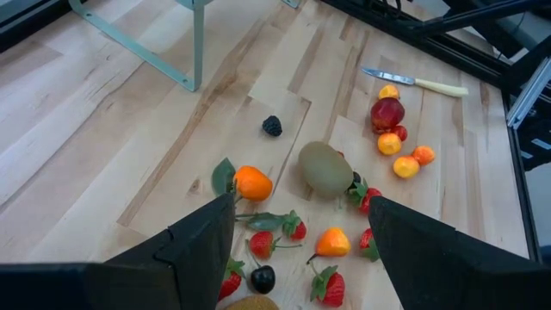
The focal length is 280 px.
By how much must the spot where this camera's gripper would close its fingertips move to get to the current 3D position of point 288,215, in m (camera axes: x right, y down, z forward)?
(0.002, 0.046, 0.204)

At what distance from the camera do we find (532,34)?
59.1 centimetres

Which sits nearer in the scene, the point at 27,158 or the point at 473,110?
the point at 27,158

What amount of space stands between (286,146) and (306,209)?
0.09 metres

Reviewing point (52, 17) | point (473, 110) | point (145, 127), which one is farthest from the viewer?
point (473, 110)

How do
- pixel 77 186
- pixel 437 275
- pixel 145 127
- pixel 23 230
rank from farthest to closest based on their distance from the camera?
1. pixel 145 127
2. pixel 77 186
3. pixel 23 230
4. pixel 437 275

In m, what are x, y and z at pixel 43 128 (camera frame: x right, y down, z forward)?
(-0.250, -0.031, 0.294)

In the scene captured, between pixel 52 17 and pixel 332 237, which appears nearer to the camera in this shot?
pixel 332 237

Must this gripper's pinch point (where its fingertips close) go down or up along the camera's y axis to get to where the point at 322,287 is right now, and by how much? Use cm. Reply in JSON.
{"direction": "down", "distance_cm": 10.6}

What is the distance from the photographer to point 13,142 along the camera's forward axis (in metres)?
0.28

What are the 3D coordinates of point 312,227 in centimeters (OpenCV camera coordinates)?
(4.0, 8.0, 31.9)

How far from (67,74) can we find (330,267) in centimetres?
37.7

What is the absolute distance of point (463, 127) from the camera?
48.8cm

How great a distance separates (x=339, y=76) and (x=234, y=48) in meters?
0.18

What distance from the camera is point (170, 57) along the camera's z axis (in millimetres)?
389

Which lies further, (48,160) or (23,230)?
(48,160)

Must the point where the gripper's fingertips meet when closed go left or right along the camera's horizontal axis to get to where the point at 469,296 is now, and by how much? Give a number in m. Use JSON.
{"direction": "right", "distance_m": 0.031}

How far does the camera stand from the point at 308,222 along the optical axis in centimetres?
32.1

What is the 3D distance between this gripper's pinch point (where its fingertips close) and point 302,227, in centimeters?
20.1

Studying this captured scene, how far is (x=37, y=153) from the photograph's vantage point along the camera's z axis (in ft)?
0.92

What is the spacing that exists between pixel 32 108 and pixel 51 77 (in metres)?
0.05

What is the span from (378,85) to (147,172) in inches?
15.36

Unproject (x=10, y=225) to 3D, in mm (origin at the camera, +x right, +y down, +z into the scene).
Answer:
(-237, 60, 245)

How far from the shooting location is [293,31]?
494 millimetres

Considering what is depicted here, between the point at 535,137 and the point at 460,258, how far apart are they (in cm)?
67.4

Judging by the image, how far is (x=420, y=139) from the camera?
44.3 centimetres

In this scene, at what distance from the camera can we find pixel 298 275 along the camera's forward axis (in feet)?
0.95
